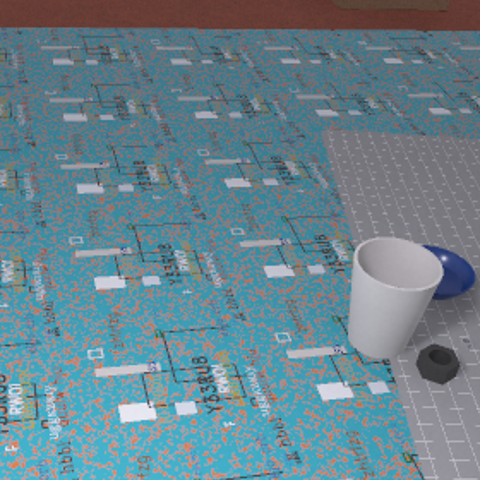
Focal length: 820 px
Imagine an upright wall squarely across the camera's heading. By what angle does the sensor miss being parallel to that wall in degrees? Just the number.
34
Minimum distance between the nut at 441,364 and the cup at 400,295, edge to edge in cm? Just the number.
1.5
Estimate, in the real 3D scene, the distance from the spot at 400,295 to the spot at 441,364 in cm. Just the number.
10.1
